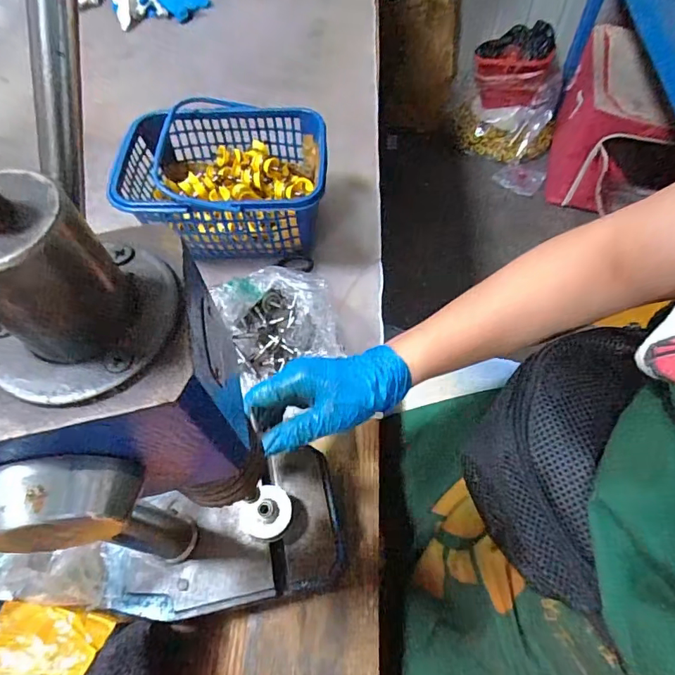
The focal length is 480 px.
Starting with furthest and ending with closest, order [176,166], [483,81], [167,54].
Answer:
[483,81], [167,54], [176,166]

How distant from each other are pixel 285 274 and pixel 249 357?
0.10 meters

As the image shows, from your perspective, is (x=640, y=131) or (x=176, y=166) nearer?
(x=176, y=166)

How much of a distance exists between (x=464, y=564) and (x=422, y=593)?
70 millimetres

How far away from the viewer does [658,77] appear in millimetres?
1226

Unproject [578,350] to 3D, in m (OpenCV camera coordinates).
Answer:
(0.182, 0.010, 0.355)

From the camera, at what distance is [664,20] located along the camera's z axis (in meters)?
1.10

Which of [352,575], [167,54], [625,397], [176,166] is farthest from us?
[167,54]

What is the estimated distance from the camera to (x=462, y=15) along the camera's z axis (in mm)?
1381

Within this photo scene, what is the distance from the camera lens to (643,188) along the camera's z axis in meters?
1.33

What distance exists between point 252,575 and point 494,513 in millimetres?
207

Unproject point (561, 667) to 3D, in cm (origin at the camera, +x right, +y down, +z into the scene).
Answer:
(15.7, 23.2, 32.8)

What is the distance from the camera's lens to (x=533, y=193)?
1.48 meters

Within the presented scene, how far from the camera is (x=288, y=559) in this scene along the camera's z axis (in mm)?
397

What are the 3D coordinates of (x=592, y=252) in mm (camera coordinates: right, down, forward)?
(190, -63, 351)

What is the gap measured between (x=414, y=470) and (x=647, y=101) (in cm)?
124.8

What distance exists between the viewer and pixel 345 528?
45.9 centimetres

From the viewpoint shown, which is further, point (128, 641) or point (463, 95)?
point (463, 95)

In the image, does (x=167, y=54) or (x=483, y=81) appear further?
(x=483, y=81)

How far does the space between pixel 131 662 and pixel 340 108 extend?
2.669 feet

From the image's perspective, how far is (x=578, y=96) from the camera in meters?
1.33

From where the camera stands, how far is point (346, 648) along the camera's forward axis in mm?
410

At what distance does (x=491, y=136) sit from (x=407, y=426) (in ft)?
4.31
